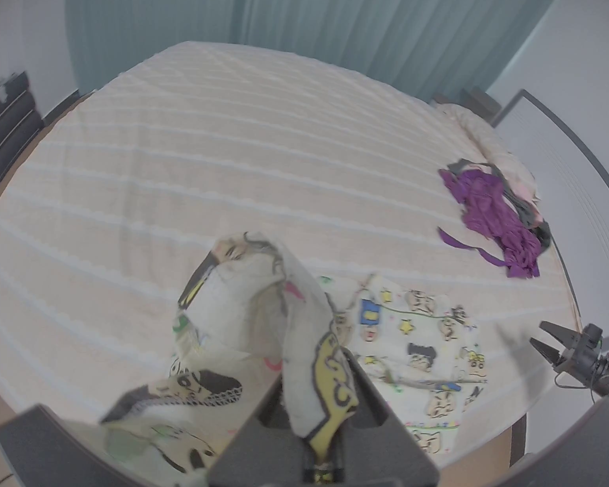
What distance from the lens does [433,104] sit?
1.19 metres

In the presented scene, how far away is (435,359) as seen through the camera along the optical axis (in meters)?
0.22

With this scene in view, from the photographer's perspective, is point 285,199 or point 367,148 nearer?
point 285,199

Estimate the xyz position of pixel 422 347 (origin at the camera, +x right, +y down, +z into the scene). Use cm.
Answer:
(15.1, 13.5, 22.1)

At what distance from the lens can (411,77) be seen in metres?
1.05

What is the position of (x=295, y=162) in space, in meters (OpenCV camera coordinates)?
(-0.019, -0.155, 0.377)

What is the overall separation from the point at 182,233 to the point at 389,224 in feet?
1.10

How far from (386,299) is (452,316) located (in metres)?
0.12

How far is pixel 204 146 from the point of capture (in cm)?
34.9

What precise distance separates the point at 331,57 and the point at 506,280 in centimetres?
147.8

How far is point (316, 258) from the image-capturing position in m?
0.29

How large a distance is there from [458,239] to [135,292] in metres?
0.58

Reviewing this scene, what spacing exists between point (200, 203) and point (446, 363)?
0.43m

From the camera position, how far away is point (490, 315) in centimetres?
30.3

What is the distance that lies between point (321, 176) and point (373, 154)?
184 mm

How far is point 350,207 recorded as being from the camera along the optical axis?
13.75 inches

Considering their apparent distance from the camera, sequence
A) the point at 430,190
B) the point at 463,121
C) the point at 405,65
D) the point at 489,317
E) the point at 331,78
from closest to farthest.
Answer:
the point at 489,317 → the point at 430,190 → the point at 331,78 → the point at 463,121 → the point at 405,65

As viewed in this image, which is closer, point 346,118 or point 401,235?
point 401,235

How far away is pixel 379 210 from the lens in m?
0.36

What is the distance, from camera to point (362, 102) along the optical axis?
626 mm

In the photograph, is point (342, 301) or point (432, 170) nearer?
point (342, 301)

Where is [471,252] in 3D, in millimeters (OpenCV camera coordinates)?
(376, 21, 374)

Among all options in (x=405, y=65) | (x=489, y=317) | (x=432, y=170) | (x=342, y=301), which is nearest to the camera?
(x=342, y=301)
